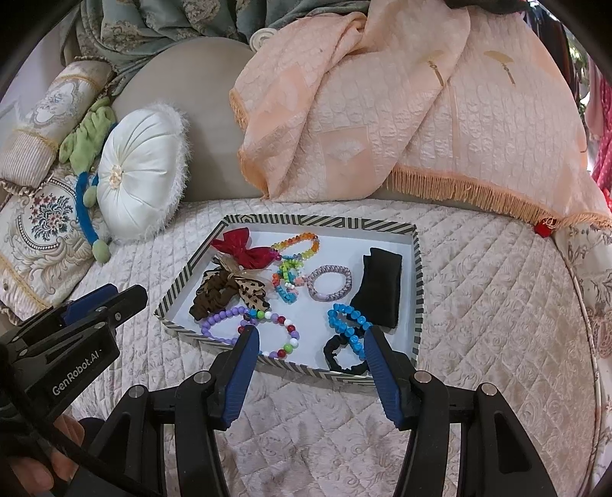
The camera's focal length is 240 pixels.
Question: Measure the straight-line distance from the peach fringed blanket at pixel x=383, y=115 to point x=187, y=390.
Answer: 0.421m

Question: Please report the distance between the lens and the round white cushion at pixel x=142, y=172.
Answer: 0.411m

Question: Give me the range from the camera to the striped-rim tray at pixel x=417, y=275.
Answer: 0.264m

Question: closer to camera: the peach fringed blanket at pixel x=383, y=115 or the black scrunchie at pixel x=344, y=361?
Answer: the black scrunchie

Question: Camera-to-point x=482, y=198 range?
Answer: 0.341m

Question: Checking: how far is the black scrunchie at pixel x=344, y=361 from the round white cushion at pixel x=142, y=172?
Answer: 0.561m

